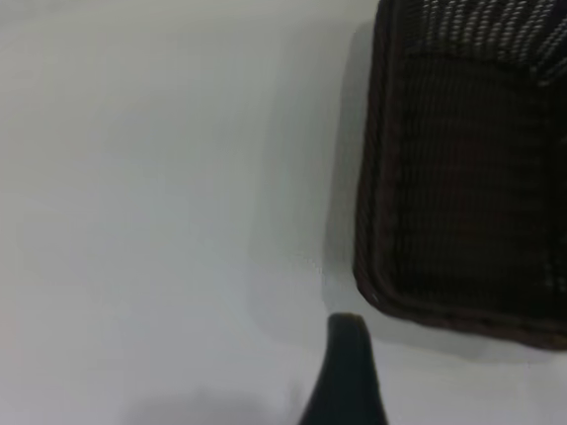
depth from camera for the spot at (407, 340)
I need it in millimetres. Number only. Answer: 494
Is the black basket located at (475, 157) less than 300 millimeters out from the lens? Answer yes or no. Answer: no
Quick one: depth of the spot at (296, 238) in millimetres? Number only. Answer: 516
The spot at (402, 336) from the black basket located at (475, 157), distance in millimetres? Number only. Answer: 174
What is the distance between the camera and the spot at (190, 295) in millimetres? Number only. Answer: 495
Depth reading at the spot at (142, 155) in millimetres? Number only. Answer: 532
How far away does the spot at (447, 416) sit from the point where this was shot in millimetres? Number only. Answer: 477
